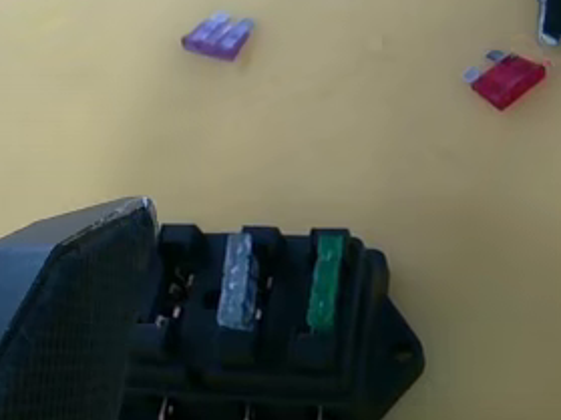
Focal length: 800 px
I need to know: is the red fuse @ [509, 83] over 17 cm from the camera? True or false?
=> true
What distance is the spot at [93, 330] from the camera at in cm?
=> The camera depth at the spot at [93, 330] is 8.5 cm.
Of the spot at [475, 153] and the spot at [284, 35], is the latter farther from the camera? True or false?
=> true
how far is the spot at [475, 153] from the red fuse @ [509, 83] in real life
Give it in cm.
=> The segment joining the red fuse @ [509, 83] and the spot at [475, 153] has a length of 2.7 cm.
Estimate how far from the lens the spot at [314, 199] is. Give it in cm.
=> The spot at [314, 199] appears at a camera distance of 20.8 cm.
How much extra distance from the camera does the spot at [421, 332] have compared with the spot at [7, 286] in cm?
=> The depth of the spot at [421, 332] minus the depth of the spot at [7, 286] comes out to 10.5 cm.
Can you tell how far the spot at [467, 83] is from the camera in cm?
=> Looking through the camera, the spot at [467, 83] is about 21.9 cm away.
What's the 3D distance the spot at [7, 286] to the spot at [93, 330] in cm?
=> Going straight from the spot at [7, 286] to the spot at [93, 330] covers 1.4 cm.
